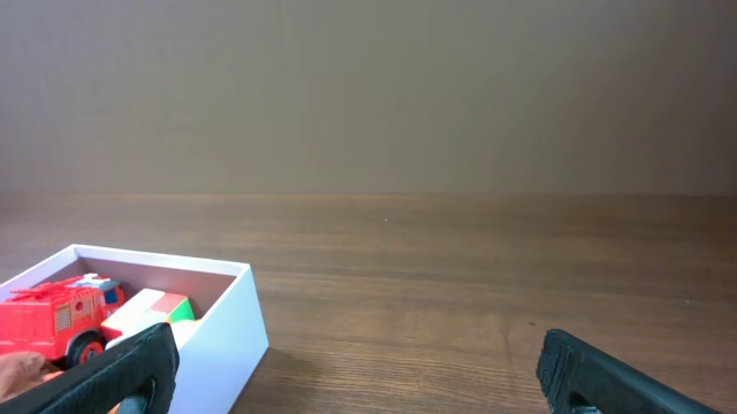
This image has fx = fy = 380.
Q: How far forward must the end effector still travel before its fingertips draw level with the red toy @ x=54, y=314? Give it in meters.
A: 0.141 m
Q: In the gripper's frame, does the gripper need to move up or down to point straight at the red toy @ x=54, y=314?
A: down
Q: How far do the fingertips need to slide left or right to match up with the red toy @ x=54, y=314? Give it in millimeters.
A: left by 229 mm
